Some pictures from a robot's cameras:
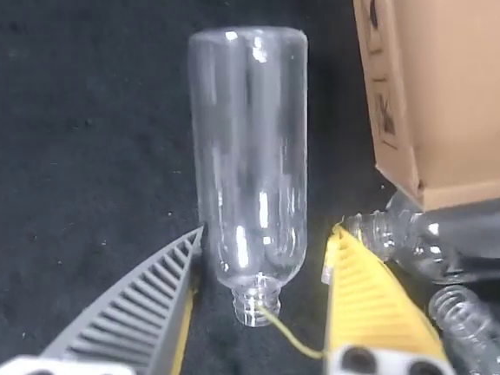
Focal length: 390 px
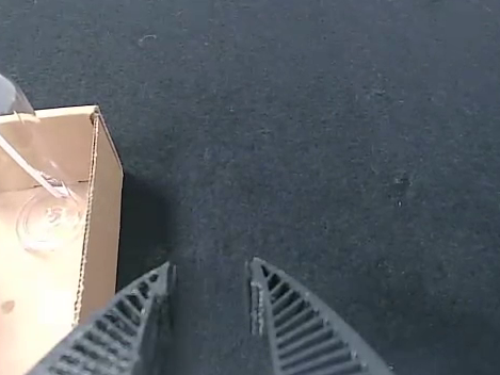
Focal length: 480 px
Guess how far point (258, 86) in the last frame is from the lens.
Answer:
It's 31.6 centimeters away.
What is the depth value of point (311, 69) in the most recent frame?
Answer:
Depth: 31.9 centimeters.
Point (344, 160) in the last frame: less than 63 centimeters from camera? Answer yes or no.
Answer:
Yes
